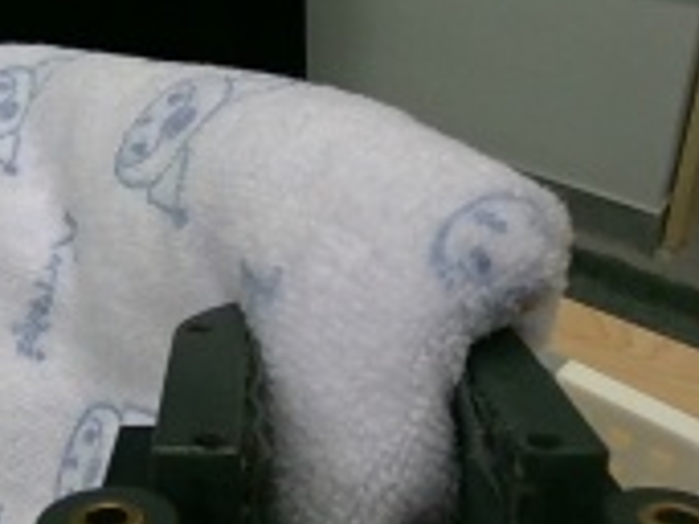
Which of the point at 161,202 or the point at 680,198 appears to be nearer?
the point at 161,202

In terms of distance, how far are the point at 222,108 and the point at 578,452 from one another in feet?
0.24

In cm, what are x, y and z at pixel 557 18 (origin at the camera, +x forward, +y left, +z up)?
(137.6, -30.3, 35.7)

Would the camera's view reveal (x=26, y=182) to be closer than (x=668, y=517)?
No

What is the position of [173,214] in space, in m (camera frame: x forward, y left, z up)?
(0.118, 0.024, 0.006)

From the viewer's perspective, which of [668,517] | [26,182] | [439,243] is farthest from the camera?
[26,182]

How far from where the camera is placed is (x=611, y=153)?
56.91 inches

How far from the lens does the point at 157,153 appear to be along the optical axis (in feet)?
0.41

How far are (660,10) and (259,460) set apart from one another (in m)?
1.33

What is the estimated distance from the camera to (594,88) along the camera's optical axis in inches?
55.32

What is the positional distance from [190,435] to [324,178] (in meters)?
0.04

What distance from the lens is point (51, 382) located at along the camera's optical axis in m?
0.12

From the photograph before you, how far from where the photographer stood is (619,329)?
468mm

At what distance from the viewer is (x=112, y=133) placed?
13.5cm

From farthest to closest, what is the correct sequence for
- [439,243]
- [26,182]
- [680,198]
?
1. [680,198]
2. [26,182]
3. [439,243]

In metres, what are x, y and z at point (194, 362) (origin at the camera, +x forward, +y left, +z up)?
(0.090, 0.016, -0.010)

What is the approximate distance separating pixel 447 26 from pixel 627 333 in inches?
42.98

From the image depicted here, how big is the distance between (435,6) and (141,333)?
1.43 metres

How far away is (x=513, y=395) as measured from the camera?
8.5 centimetres

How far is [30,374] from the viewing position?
0.13 m

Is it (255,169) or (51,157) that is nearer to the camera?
(255,169)

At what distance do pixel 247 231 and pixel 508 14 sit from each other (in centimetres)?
137.9

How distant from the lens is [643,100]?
1.38 m
